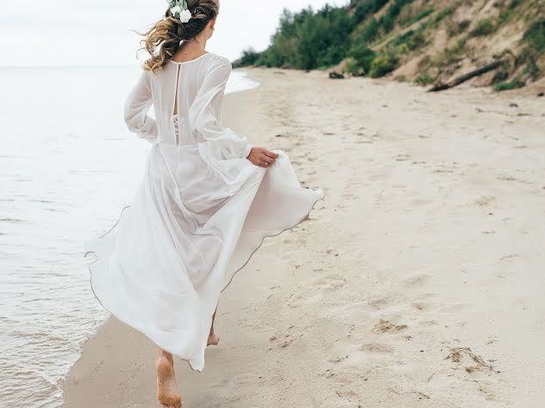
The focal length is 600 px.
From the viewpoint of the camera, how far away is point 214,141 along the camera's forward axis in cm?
273

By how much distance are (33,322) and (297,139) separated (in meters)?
6.16

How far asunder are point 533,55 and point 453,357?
1466 cm

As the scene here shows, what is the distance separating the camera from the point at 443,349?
2.99 m

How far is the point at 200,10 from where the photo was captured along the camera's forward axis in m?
2.78

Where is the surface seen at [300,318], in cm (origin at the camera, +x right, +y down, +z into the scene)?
(17, 69, 362)

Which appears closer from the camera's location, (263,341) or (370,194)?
(263,341)

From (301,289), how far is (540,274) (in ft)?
4.83

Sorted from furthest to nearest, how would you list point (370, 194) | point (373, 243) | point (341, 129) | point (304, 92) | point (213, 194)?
1. point (304, 92)
2. point (341, 129)
3. point (370, 194)
4. point (373, 243)
5. point (213, 194)

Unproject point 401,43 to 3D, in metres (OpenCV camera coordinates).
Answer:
(5.91, -7.42, 27.67)

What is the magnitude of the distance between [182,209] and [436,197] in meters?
3.34

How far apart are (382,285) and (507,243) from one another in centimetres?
108

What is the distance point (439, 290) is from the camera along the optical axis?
12.0 ft

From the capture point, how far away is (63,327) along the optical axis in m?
3.84

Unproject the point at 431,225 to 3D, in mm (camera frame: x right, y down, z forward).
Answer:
(1255, 172, 4805)

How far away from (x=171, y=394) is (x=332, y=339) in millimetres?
998

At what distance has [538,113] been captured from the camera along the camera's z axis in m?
10.7

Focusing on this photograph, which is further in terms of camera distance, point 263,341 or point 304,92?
point 304,92

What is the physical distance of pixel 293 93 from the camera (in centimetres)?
2015

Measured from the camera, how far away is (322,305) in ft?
12.2

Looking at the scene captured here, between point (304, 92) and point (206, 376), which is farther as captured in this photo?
point (304, 92)

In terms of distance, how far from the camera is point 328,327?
3432 mm

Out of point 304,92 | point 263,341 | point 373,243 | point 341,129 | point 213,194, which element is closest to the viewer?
point 213,194
